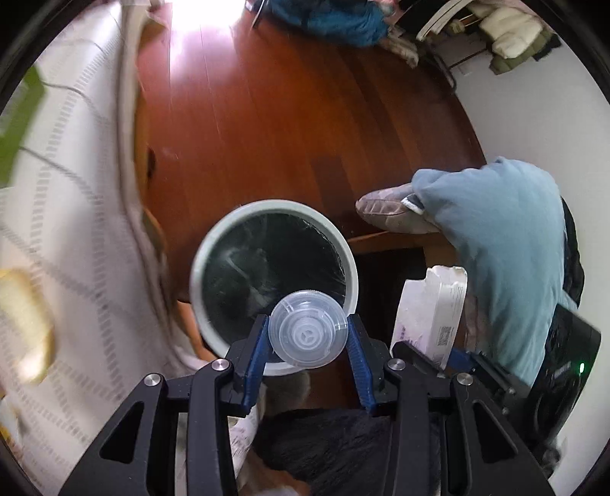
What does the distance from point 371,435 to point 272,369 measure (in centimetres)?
16.3

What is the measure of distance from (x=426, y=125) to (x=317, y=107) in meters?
0.675

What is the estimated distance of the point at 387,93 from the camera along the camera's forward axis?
833 millimetres

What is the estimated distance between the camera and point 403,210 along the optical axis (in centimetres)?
36.1

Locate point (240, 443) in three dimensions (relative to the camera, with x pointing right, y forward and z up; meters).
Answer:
(-0.070, 0.179, -0.190)

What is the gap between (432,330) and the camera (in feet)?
0.504

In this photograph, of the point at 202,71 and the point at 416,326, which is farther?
the point at 202,71

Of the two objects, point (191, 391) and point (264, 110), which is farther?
point (264, 110)

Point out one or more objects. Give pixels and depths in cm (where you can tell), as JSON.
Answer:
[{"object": "white trash bin", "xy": [214, 248], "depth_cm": 28.3}, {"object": "clear plastic cup lid", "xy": [308, 329]}]

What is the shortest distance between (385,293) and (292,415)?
0.504 meters

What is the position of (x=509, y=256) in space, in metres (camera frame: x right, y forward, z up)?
(0.243, 0.205, 0.003)

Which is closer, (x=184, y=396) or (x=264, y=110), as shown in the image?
(x=184, y=396)

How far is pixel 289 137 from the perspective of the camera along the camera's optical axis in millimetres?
618

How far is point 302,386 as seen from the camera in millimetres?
534

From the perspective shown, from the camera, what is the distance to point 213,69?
511mm

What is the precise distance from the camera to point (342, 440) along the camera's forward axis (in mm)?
238

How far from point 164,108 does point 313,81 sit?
1.692ft

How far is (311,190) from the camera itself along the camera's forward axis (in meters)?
0.642
